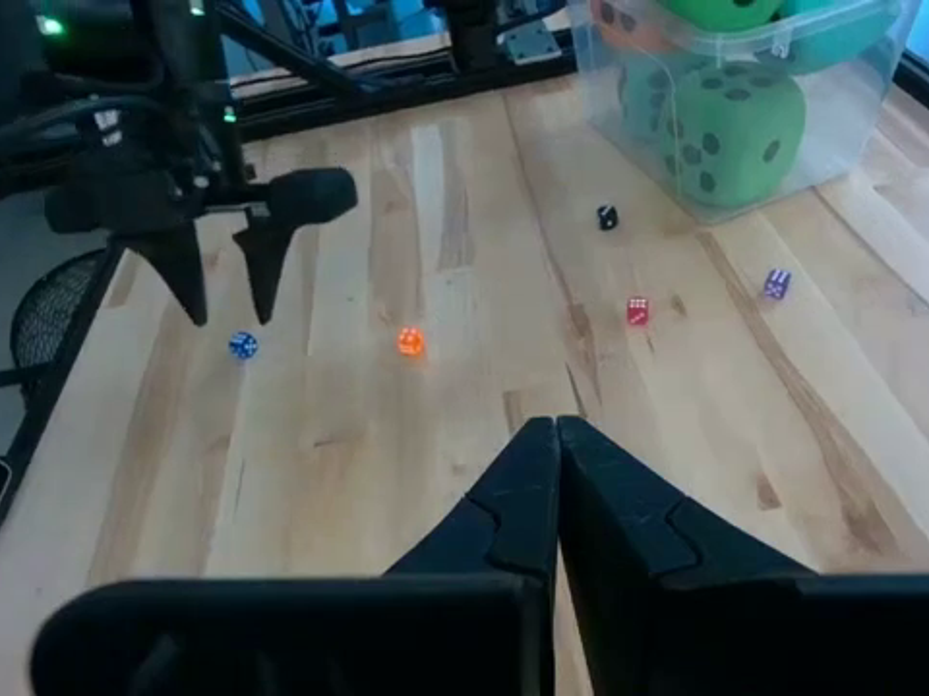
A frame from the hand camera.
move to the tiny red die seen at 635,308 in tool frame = Right 7.7 cm, then down 7.2 cm, then forward 31.1 cm.
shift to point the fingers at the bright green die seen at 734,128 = Right 14.4 cm, then up 4.2 cm.
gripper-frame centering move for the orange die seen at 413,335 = Left 7.5 cm, then down 9.2 cm.
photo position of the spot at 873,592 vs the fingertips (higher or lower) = Lower.
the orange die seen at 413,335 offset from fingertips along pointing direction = 31.1 cm.
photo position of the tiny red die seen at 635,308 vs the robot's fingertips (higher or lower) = Higher.
